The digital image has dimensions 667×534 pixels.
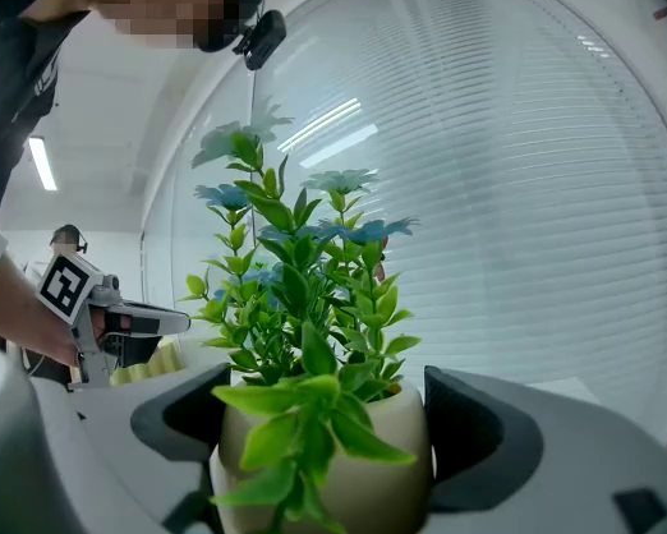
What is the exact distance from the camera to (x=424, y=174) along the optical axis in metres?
0.312

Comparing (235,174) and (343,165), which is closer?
(343,165)

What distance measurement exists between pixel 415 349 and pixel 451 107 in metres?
0.461

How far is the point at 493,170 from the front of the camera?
0.810 ft

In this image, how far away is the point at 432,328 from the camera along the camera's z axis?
0.312m

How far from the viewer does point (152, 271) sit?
1.621 metres

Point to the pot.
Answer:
(327, 488)

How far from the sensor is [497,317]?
0.252 metres

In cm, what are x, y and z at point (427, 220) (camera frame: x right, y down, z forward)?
(16.4, -8.2, 31.4)

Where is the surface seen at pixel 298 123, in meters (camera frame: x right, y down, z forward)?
(-0.099, -0.416, 0.479)

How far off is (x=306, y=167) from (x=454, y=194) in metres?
0.352

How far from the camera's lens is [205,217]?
802 mm

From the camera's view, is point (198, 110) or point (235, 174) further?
point (198, 110)

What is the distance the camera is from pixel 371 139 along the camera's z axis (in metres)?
0.364

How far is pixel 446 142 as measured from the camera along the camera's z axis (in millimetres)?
284

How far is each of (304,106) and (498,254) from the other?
60.2cm

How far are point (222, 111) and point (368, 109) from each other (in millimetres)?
883

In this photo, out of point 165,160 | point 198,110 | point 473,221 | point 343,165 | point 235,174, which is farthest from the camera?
point 165,160
